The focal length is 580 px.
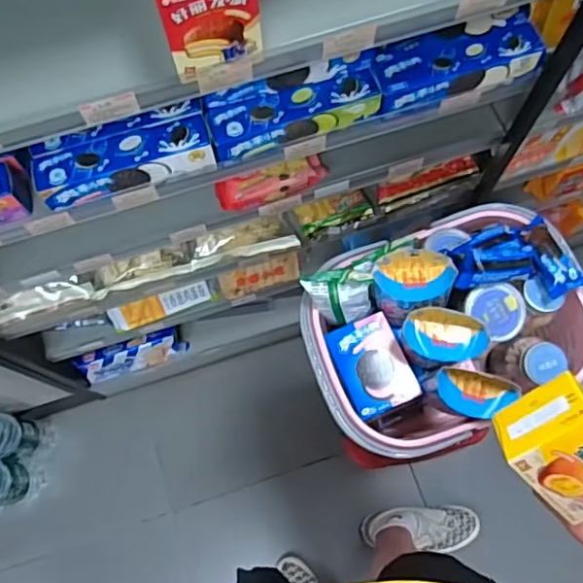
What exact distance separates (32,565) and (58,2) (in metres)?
1.321

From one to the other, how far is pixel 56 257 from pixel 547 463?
0.701 metres

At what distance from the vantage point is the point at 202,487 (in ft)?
4.935

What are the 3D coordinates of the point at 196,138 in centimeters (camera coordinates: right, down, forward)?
(-11.3, -18.3, 69.6)

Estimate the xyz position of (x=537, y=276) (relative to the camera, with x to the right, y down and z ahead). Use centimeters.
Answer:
(36.2, -2.2, 86.5)

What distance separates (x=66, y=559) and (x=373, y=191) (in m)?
1.189

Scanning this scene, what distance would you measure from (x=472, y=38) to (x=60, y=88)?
52.7cm

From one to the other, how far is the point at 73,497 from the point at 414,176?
117.3cm

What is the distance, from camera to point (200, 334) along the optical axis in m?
1.468

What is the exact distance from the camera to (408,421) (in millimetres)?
1020

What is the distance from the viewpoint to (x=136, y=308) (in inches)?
46.45

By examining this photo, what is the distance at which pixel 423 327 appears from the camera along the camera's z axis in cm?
81.8

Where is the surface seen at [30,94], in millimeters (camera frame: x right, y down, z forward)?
(-330, -249, 732)

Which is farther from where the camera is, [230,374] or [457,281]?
[230,374]

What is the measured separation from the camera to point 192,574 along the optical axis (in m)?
1.467

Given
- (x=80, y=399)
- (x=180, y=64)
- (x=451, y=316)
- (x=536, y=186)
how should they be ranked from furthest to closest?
(x=80, y=399), (x=536, y=186), (x=451, y=316), (x=180, y=64)

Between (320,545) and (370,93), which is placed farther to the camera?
(320,545)

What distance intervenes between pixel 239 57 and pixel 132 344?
933 millimetres

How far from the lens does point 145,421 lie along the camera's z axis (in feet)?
5.031

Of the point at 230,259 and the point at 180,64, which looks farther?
the point at 230,259

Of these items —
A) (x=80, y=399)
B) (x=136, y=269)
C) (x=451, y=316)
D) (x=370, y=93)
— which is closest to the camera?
(x=370, y=93)

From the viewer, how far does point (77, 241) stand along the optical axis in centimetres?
85.9

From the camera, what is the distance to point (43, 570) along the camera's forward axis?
145.2cm
